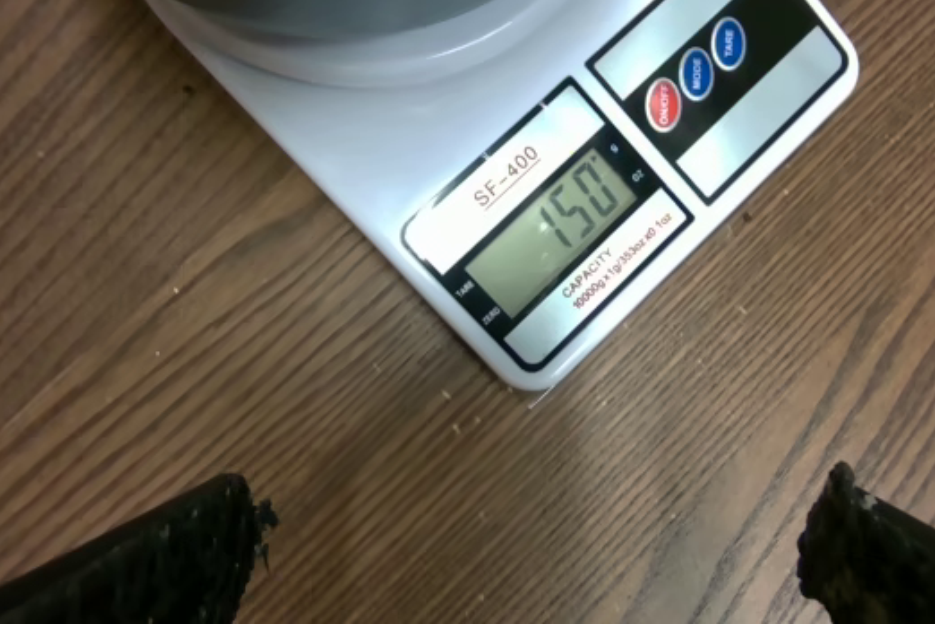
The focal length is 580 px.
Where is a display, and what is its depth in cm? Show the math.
Pixel: (579, 208)
Edge pixels: (488, 293), (615, 171)
Apparent size = sqrt((615 - 488)^2 + (293 - 171)^2) = 176 px
Physical size ≈ 5.1 cm
Depth = focal length * physical size / apparent size = 580 * 5.1 / 176 = 16.8 cm
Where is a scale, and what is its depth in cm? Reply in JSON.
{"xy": [538, 138], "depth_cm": 16.6}
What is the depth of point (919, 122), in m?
0.198
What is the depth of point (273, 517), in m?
0.171
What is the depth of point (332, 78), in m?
0.157
